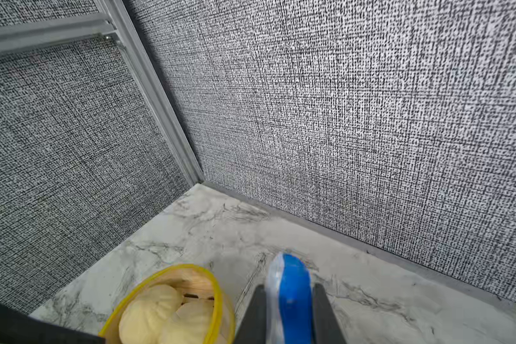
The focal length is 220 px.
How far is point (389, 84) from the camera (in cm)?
25.4
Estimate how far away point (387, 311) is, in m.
0.313
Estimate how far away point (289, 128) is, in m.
0.382
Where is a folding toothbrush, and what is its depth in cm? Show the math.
Position in the image: (291, 324)
Opposite edges: (266, 313), (312, 314)
Size in the image = √((312 − 266)² + (314 − 313)²) = 46 px
Physical size ≈ 1.7 cm
Depth = focal length × physical size ÷ size in the image = 220 × 1.7 ÷ 46 = 8.1 cm
